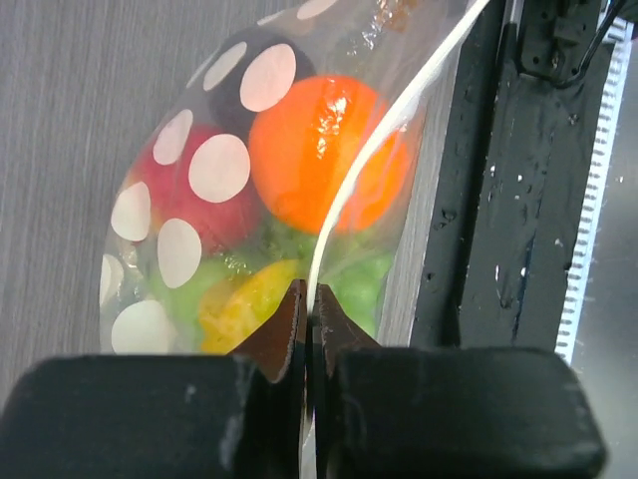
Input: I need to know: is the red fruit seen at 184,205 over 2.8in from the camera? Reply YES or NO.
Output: YES
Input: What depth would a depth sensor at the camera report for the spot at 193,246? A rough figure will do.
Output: 6in
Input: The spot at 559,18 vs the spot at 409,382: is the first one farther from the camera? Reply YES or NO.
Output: YES
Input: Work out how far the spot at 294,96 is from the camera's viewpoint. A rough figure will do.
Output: 6in
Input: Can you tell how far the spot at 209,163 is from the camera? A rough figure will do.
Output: 6in
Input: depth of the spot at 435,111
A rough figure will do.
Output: 13in
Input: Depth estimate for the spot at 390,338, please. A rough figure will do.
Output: 13in
